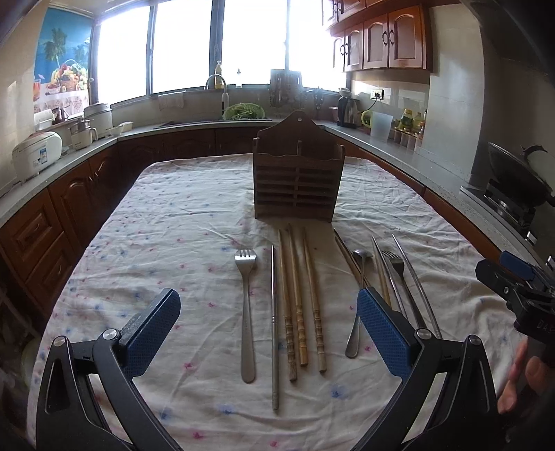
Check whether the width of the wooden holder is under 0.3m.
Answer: Yes
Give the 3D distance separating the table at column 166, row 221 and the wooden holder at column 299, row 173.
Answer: 0.247m
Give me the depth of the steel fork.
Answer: 0.228m
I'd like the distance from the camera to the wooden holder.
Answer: 0.333m
